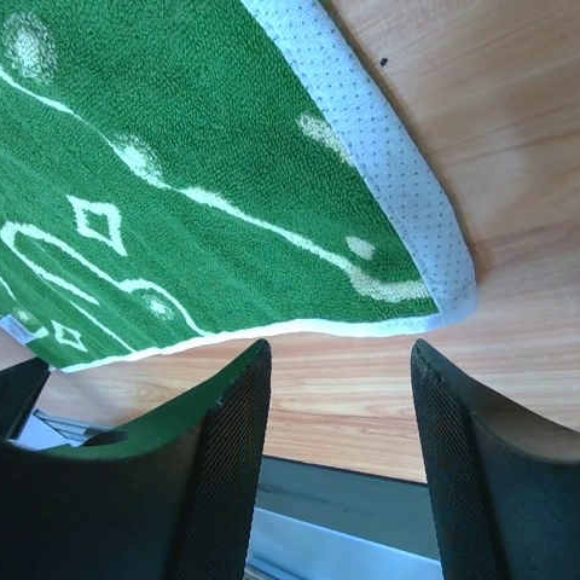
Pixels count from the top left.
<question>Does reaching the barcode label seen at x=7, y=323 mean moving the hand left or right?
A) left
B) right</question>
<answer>A</answer>
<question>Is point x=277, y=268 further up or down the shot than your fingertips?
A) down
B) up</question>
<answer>B</answer>
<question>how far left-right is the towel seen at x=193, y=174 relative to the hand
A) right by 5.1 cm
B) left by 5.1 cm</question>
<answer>B</answer>
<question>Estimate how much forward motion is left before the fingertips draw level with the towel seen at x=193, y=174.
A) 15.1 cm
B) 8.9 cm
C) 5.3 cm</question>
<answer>C</answer>
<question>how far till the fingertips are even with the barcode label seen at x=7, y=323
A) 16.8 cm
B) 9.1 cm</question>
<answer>A</answer>
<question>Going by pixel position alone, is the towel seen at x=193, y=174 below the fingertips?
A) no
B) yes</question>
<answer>A</answer>
